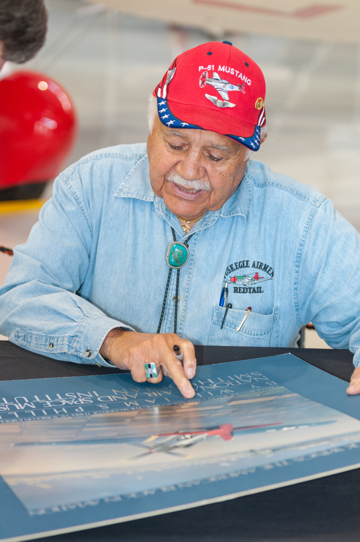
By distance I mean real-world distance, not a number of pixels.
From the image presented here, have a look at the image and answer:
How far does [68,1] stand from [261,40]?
733 cm

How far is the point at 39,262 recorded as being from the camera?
1229 millimetres

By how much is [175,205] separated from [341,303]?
0.43 metres

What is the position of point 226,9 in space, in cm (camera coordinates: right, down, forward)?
(50, -280, 618)

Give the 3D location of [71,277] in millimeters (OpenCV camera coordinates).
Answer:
(-252, 14, 1333)

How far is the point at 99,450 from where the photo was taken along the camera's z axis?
2.35 ft

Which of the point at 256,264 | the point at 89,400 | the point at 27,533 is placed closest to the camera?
the point at 27,533

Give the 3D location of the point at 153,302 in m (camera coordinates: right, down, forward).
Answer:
(-0.06, 0.07, 1.36)

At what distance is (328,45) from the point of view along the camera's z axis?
22406 mm

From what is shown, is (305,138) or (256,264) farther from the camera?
(305,138)

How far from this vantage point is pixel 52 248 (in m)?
1.27

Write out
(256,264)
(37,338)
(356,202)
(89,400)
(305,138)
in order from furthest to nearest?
(305,138) > (356,202) > (256,264) > (37,338) > (89,400)

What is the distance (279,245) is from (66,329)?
0.55 m

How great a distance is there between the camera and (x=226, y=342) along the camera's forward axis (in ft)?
4.35

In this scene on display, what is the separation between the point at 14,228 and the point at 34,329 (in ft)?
11.4

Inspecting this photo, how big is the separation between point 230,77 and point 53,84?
3.84 m

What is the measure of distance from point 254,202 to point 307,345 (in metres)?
1.59

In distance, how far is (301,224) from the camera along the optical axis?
1.35 m

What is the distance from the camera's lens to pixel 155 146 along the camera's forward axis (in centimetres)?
120

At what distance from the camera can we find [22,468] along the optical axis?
0.67m

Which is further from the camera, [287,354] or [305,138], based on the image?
[305,138]

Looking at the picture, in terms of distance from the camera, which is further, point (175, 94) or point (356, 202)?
point (356, 202)

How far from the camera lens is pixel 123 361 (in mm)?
994
